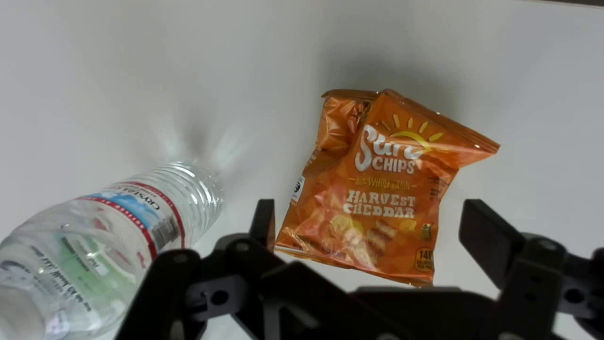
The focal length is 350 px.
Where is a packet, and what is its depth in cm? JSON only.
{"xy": [393, 149], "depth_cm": 25.8}
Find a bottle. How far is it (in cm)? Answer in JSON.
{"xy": [78, 253], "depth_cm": 14.3}
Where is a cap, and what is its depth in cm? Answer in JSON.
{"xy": [21, 322], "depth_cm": 12.0}
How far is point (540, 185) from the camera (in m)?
0.289
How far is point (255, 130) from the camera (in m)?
0.291
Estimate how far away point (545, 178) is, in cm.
28.7
